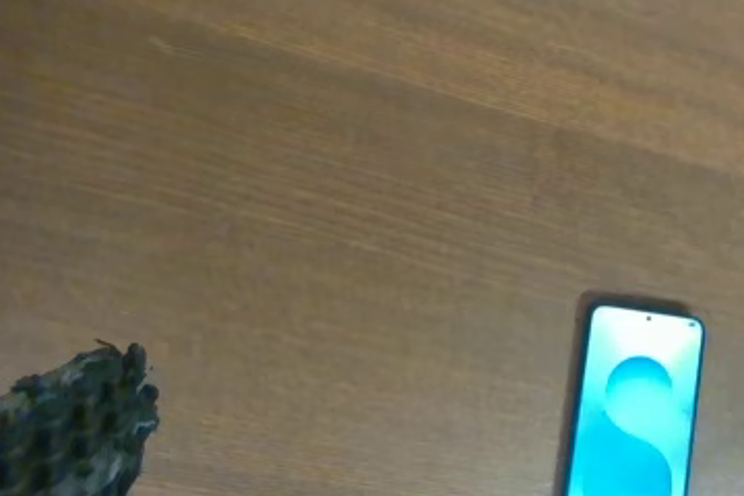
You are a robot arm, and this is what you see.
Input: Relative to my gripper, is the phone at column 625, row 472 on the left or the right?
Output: Right
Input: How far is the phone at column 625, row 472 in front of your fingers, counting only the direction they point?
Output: 205 mm
